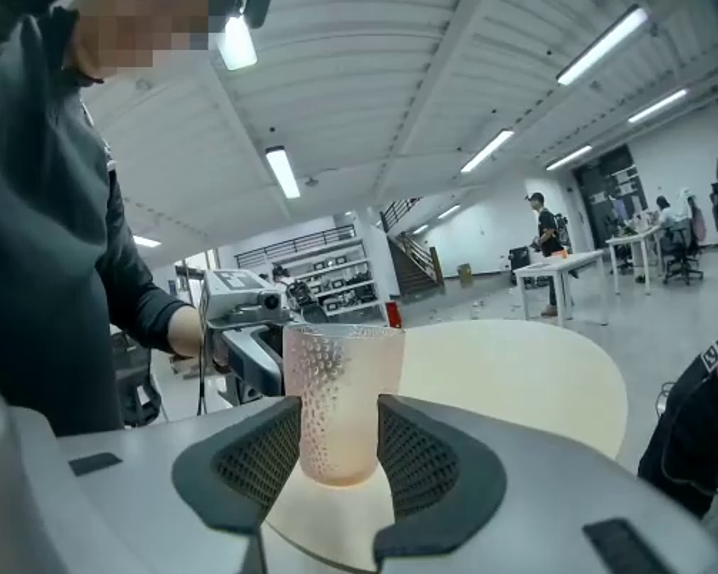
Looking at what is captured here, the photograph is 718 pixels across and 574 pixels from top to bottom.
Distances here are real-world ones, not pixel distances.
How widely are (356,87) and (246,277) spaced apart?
8.120ft

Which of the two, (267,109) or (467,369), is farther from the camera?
(267,109)

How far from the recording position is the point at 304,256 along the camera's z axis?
13.027 ft

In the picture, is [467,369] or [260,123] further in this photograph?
[260,123]

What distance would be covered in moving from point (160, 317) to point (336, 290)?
12.337ft

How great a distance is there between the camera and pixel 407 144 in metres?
2.716

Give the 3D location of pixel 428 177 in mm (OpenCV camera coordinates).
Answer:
(1506, -2294, 4216)

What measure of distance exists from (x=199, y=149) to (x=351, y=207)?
10.165 ft

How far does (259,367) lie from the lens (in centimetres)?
15.6

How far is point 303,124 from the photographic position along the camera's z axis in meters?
2.052

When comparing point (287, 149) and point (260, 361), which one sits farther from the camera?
point (287, 149)

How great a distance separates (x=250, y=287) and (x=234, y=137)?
2.570 metres

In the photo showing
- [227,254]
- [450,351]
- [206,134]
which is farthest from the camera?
[227,254]

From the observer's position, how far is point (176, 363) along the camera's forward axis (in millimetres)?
3780

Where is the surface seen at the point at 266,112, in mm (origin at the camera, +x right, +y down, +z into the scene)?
(-885, -1762, 1678)

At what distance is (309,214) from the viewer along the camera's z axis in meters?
4.370

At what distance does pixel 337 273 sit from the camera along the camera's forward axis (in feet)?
13.633

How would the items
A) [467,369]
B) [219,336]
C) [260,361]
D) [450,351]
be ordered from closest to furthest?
[260,361], [219,336], [467,369], [450,351]

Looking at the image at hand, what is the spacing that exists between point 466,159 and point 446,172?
1.676 feet

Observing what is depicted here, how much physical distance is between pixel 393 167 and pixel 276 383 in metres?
3.886

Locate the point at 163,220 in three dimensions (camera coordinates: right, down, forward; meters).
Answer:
(-3.168, -1.110, 2.620)

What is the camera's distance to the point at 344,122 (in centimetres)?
220.6

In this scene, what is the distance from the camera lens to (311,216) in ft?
14.343
